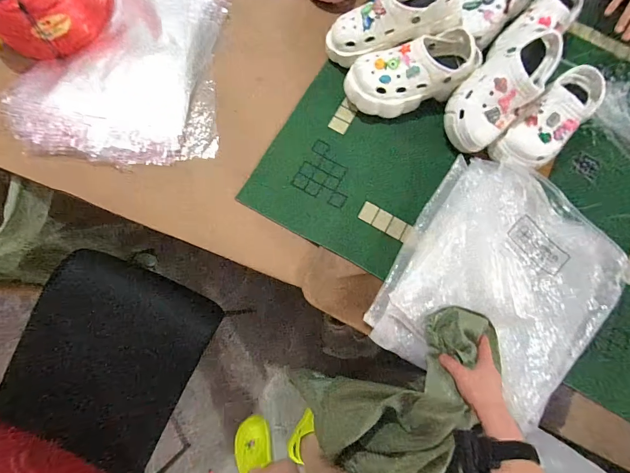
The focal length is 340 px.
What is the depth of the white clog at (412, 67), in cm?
68.9
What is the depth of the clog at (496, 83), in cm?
62.8
